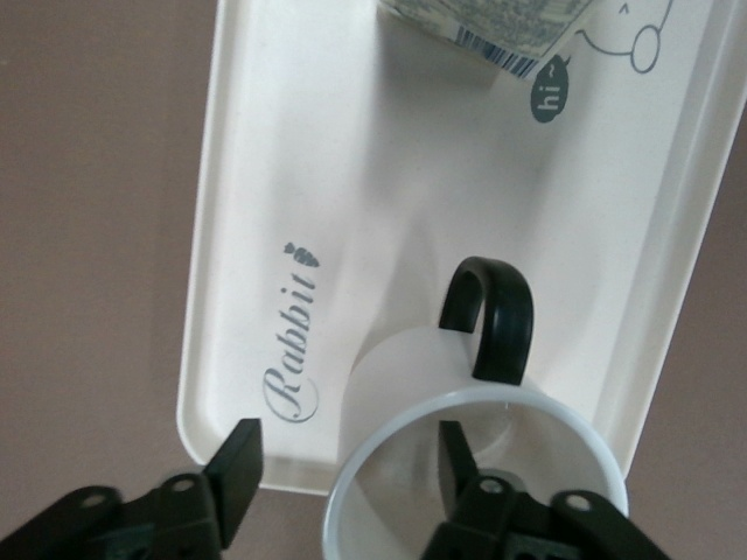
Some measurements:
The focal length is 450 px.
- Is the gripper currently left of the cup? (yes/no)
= yes
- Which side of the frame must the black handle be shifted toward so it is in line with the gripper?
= left
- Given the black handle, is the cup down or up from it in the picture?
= down
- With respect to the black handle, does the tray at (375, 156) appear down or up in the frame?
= up
